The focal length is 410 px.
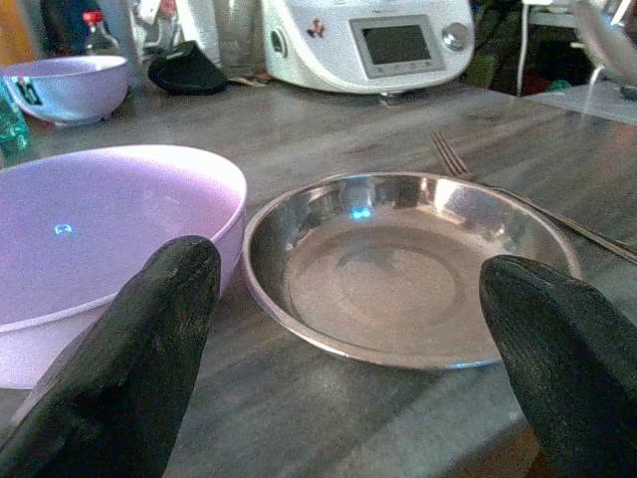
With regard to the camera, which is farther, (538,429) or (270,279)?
(270,279)

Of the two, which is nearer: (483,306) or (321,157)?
(483,306)

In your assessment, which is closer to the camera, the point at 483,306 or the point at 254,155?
the point at 483,306

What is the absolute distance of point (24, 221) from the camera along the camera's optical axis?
0.199m

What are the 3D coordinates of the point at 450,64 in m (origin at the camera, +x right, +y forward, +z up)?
(0.174, 0.554, 0.239)

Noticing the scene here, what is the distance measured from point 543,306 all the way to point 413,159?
1.012 ft

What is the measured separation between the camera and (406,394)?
16.2 cm

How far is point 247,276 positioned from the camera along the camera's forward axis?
18.2 cm

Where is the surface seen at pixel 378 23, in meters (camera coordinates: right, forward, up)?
(0.073, 0.528, 0.282)

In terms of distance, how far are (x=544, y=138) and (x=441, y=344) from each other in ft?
1.036

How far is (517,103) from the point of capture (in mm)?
517

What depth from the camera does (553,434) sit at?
7.2 cm

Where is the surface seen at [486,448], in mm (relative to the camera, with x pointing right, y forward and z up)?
(60, 149, -78)

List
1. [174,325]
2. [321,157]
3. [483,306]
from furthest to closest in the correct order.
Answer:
[321,157] → [483,306] → [174,325]

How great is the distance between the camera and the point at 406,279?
22.7 cm

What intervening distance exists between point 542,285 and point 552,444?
28 millimetres

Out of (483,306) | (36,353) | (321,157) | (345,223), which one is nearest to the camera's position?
(483,306)

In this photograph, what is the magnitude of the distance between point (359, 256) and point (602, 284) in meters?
0.131

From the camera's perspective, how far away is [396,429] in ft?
0.495

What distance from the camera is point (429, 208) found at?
0.862 feet

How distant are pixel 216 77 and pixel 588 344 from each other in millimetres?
633

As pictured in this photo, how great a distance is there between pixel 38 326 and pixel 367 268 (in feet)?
0.525

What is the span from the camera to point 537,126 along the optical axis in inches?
17.30
